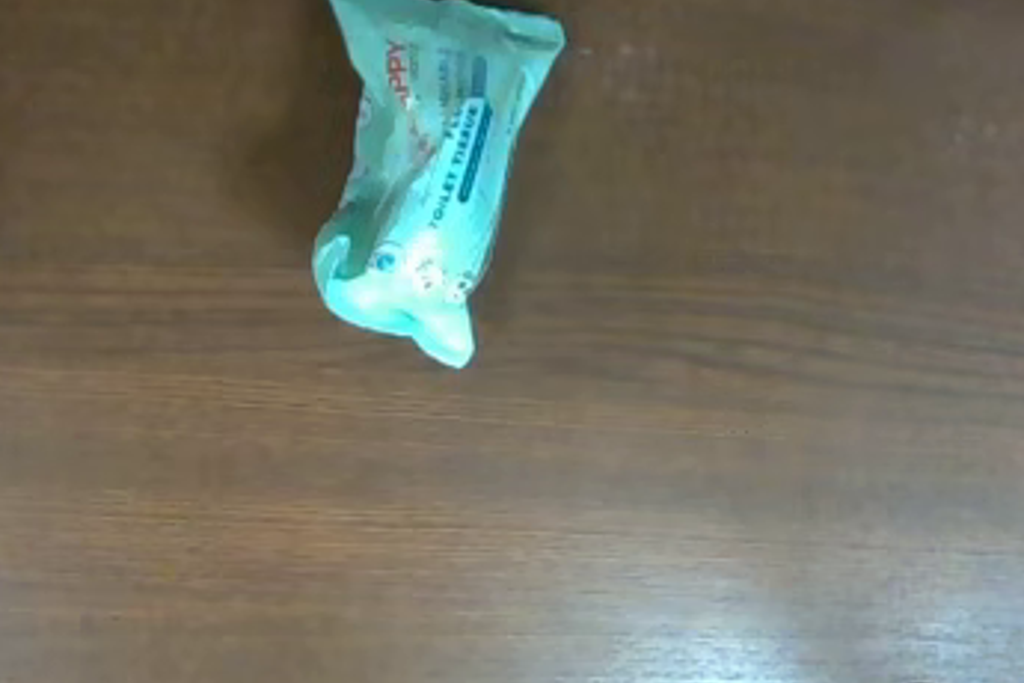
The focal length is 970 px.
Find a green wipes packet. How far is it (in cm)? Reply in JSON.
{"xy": [449, 57], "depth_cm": 31.2}
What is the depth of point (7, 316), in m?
0.347
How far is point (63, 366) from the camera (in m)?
0.352
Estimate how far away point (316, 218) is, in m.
0.355
